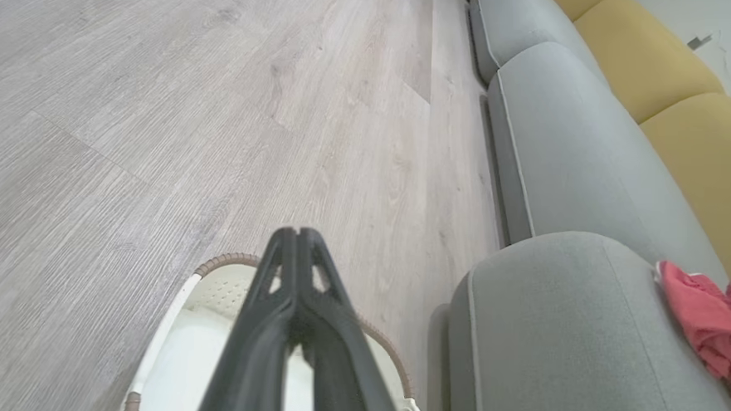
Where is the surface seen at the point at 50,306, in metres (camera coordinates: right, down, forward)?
(-0.354, 0.116, 0.410)

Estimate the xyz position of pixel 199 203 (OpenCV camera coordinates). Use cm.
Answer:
(-26.1, -0.3, 61.0)

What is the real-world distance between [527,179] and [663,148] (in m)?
0.897

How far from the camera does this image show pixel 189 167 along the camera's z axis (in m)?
0.633

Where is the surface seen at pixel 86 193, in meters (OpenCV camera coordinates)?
(-0.375, -0.016, 0.497)

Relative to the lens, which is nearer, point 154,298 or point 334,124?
point 154,298

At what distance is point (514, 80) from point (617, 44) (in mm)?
1081

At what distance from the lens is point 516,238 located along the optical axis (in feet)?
3.856

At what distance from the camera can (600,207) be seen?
1024mm

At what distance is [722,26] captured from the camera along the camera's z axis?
2.304 m

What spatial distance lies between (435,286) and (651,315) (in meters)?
0.403

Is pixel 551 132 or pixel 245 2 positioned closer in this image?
pixel 245 2

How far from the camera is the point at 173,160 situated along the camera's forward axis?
2.019 feet

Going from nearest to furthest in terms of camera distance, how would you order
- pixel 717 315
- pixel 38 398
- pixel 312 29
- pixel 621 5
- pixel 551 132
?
pixel 38 398, pixel 717 315, pixel 312 29, pixel 551 132, pixel 621 5

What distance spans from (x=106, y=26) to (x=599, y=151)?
121.1 cm

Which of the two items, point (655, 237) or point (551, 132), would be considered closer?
point (655, 237)

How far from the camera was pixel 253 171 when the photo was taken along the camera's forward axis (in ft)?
2.377

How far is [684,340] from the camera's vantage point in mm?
586

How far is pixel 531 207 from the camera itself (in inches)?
46.44

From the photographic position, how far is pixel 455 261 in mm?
1031

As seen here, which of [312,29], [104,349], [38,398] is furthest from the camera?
[312,29]

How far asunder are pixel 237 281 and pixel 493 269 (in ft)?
1.608

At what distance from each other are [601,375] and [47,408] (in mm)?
631
